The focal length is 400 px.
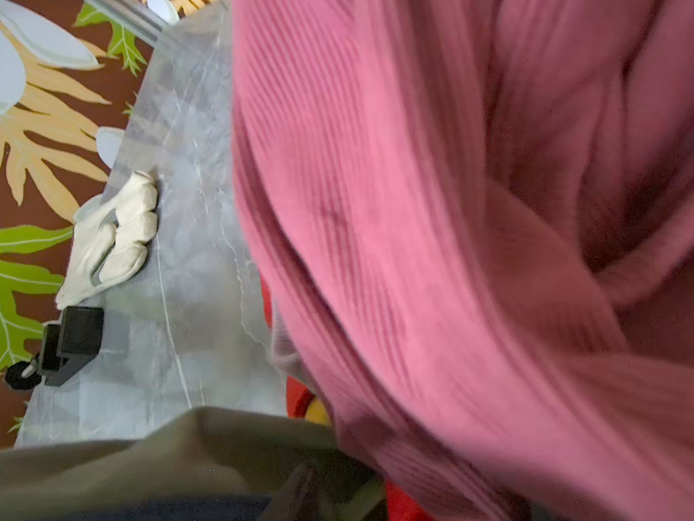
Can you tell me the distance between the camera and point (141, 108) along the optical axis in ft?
2.33

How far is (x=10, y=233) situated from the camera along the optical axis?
70.3 centimetres

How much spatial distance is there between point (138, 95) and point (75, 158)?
14.1 cm

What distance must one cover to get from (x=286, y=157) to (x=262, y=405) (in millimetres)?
278

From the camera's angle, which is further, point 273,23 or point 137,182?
point 137,182

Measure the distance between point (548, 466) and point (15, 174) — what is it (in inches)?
33.05

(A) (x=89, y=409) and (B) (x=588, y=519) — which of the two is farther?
(A) (x=89, y=409)

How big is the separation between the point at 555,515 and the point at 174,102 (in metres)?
0.67

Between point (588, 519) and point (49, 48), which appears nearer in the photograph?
point (588, 519)

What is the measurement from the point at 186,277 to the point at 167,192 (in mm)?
146

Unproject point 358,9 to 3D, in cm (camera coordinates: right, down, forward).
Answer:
(0.2, -3.6, 6.2)

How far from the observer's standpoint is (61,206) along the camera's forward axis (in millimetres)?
741

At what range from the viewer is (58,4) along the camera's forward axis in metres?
0.72

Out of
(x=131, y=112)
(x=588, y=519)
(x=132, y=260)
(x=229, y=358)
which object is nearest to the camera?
(x=588, y=519)

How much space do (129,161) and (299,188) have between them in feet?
2.23

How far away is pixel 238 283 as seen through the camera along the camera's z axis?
0.39 meters

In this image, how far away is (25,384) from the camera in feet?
2.08

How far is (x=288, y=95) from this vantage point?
0.08m

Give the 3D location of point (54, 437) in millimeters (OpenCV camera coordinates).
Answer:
(-357, 207, 578)

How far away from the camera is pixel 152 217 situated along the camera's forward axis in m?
0.54

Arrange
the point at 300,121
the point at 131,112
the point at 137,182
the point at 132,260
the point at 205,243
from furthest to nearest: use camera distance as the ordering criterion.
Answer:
the point at 131,112 > the point at 137,182 > the point at 132,260 > the point at 205,243 > the point at 300,121

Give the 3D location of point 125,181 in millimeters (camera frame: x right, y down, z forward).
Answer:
(-319, -111, 664)

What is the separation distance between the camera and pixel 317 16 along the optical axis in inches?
2.68
